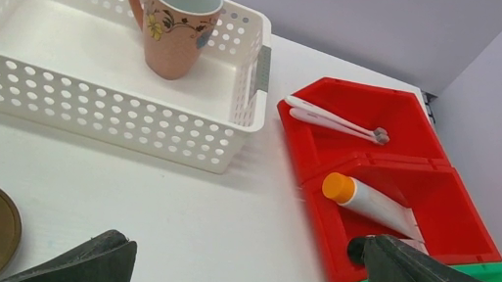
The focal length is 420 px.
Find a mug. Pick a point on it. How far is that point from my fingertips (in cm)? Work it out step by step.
Where the fingertips would meet: pixel (249, 240), depth ≈ 14.9 cm
Mug: pixel (177, 19), depth ≈ 42.5 cm
Ahead = object depth - fingertip depth = 42.5 - 14.9 = 27.6 cm
Right of the fingertips ≈ -7.7 cm
Down from the fingertips ≈ -19.0 cm
Distance = √(ahead² + right² + down²) = √(27.6² + (-7.7)² + (-19.0)²) = 34.4 cm
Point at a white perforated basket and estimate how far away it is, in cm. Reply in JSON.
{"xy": [87, 88], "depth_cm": 36.3}
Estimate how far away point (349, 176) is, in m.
0.425
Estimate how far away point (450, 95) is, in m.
0.729
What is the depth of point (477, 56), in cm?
68.6
